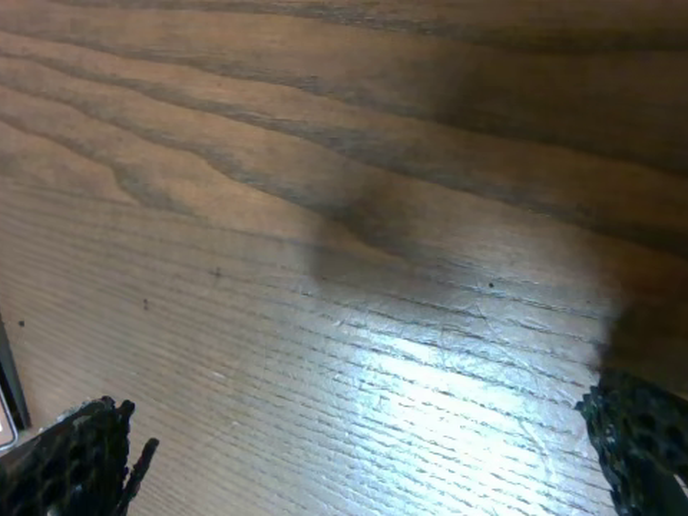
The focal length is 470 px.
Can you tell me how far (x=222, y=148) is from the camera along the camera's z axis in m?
0.139

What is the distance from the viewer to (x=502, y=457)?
0.117 metres

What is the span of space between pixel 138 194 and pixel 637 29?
0.480ft

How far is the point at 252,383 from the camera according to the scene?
151 mm

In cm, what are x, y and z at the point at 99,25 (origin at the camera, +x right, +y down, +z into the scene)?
(-8.1, -7.7, 15.2)

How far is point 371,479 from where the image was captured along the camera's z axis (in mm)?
137

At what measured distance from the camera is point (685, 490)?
0.199ft

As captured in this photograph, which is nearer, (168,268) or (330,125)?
(330,125)

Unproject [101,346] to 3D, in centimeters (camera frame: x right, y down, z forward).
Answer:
(-9.7, 3.5, 18.4)

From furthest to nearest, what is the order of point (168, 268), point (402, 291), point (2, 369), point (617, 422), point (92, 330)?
point (2, 369) → point (92, 330) → point (168, 268) → point (402, 291) → point (617, 422)

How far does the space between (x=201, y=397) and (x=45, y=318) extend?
0.089 m

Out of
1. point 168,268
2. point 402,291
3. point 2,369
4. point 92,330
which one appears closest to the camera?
point 402,291

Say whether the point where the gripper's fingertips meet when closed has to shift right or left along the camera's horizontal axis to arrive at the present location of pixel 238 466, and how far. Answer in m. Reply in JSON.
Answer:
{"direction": "left", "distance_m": 0.036}

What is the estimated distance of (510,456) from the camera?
0.382ft

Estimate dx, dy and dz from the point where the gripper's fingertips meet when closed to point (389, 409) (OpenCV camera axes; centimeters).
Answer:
(1.3, 0.8, 3.5)

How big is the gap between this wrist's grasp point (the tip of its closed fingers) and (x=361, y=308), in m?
0.039

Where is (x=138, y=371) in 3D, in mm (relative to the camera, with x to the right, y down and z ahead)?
(-78, 43, 176)

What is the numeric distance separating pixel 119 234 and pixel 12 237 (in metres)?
0.070

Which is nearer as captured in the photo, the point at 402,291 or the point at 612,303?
the point at 612,303

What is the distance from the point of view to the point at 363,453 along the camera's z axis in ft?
0.447

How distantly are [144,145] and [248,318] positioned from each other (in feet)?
0.221

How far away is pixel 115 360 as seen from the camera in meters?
0.181

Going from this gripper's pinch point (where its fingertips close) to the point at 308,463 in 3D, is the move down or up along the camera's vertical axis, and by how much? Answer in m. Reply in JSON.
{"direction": "down", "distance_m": 0.030}

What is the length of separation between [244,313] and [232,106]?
63 mm

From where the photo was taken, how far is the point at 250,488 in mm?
160

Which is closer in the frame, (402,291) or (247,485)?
(402,291)

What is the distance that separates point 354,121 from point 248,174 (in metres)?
0.037
